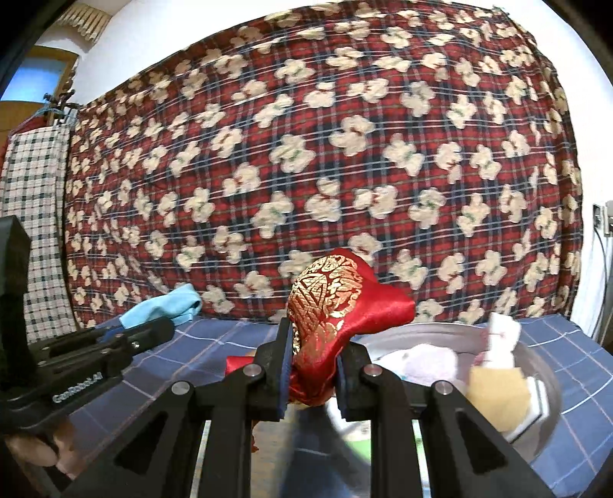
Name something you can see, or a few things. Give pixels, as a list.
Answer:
- round metal basin (536, 367)

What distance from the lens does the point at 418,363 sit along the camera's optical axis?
0.27 metres

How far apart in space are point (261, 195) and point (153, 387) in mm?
366

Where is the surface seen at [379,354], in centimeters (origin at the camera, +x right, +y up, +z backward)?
(10.1, -13.1, -31.2)

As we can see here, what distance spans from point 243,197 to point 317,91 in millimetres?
252

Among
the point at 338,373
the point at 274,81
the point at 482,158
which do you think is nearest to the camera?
the point at 338,373

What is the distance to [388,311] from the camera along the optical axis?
9.0 centimetres

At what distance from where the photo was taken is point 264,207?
40.9cm

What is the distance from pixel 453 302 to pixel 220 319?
50.3cm

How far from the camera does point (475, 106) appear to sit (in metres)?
0.31

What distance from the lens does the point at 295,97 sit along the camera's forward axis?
37.0 cm

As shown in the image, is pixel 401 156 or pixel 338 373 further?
pixel 401 156

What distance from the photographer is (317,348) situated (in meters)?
0.09

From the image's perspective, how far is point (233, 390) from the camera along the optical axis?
0.220 feet

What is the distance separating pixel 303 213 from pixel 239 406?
36.9cm

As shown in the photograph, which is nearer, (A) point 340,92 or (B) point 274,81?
(A) point 340,92

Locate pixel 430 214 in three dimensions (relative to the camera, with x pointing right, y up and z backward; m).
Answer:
(0.218, 0.089, -0.378)

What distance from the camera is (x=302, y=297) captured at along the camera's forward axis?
112mm
